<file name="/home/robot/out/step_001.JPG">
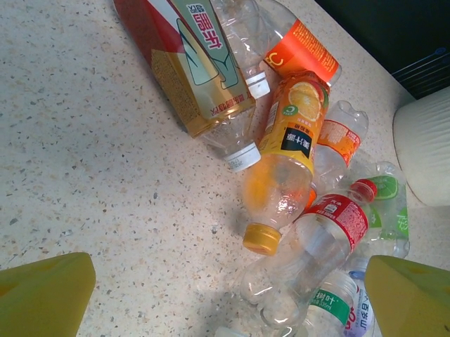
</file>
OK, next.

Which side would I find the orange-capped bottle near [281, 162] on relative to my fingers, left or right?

right

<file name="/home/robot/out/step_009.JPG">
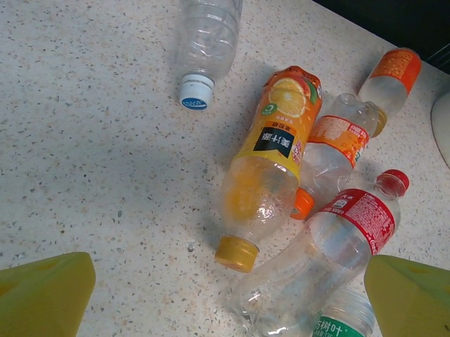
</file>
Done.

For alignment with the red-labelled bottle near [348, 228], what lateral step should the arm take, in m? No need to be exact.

0.10 m right

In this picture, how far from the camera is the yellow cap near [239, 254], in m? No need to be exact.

0.20 m

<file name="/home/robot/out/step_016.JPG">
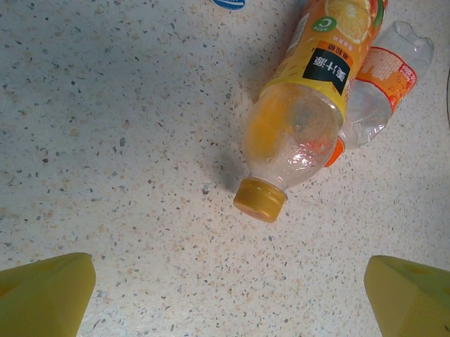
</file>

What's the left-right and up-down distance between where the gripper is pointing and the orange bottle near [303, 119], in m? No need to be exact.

0.05 m right, 0.02 m up

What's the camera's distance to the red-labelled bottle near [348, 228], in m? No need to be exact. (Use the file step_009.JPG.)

0.23 m

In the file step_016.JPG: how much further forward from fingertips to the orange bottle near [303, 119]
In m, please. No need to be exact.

0.10 m

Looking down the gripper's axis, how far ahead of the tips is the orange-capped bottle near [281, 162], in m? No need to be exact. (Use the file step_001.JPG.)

0.15 m

